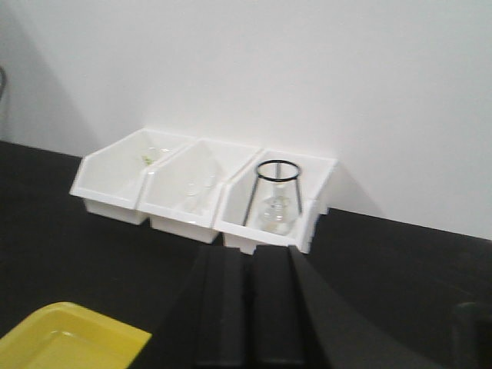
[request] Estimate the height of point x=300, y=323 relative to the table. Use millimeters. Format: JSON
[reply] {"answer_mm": 361}
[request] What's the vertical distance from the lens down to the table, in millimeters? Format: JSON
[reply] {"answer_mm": 430}
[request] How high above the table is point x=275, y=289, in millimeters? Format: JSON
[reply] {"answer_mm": 360}
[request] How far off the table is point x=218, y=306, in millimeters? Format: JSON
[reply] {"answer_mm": 364}
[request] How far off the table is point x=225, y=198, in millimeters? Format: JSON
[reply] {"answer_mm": 97}
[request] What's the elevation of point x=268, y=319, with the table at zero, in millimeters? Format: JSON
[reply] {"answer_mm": 362}
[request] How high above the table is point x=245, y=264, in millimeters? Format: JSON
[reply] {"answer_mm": 359}
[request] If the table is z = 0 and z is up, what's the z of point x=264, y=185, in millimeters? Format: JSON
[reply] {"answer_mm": 103}
